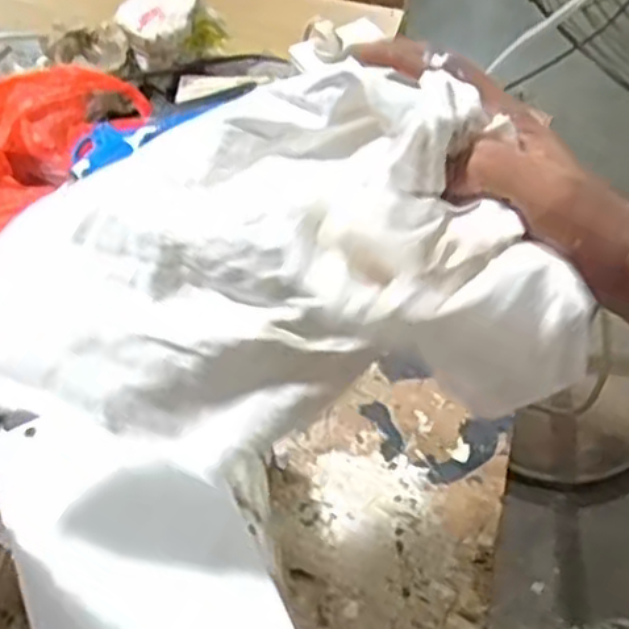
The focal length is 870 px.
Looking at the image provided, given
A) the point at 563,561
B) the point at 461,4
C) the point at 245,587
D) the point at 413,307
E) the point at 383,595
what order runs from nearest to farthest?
the point at 413,307
the point at 245,587
the point at 383,595
the point at 563,561
the point at 461,4

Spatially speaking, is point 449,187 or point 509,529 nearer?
point 449,187

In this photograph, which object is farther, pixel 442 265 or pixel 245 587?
pixel 245 587

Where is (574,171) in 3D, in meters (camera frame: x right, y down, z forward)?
(0.111, -0.061, 0.372)

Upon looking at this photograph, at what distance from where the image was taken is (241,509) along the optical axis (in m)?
0.51

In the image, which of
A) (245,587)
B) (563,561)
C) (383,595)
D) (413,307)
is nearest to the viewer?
(413,307)

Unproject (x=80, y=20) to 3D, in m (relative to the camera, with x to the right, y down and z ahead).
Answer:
(-0.364, -0.458, 1.351)

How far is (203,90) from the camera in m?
0.75

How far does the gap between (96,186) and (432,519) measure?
331 mm

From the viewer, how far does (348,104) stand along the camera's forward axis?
0.37 m

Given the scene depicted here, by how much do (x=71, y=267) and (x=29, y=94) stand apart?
1.251 ft

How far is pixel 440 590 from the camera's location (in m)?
0.57

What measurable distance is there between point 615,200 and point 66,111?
51.1 centimetres

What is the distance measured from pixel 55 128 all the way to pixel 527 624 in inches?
37.63

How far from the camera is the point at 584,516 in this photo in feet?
4.35

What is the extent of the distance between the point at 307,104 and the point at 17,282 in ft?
0.53

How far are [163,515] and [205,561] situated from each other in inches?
1.60

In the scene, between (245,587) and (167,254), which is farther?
(245,587)

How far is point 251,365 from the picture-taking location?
1.316ft

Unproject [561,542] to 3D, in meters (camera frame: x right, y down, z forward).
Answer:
(0.375, 0.347, 1.314)

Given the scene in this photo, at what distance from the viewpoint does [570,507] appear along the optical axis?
1.33 meters

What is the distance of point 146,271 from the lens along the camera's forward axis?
1.270ft

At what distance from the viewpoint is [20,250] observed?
41.4cm
